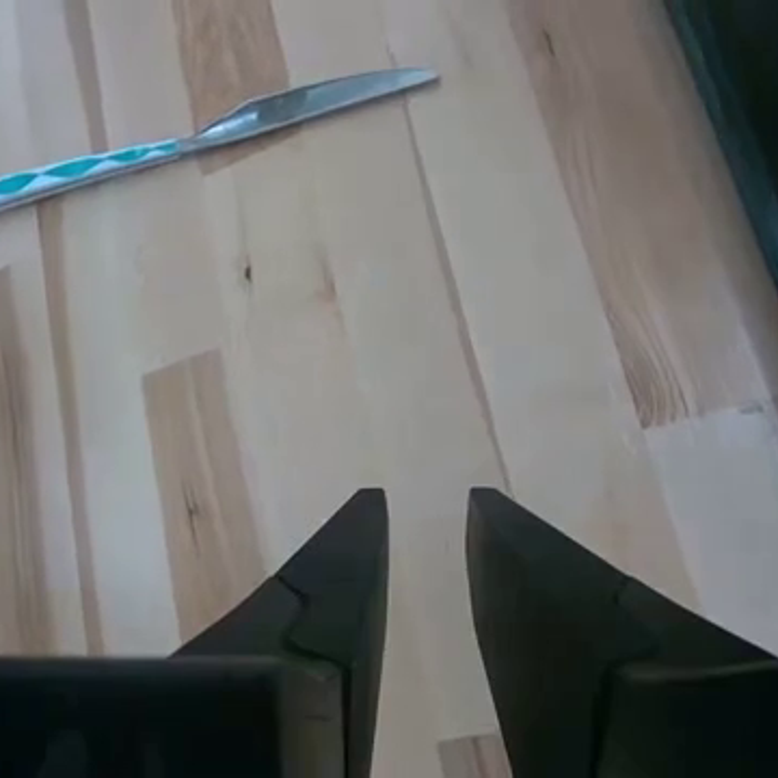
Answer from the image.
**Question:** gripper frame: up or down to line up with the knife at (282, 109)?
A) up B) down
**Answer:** A

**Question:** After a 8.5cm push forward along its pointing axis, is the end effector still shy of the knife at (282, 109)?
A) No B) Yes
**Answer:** B

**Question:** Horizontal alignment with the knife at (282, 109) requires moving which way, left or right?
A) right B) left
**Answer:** B

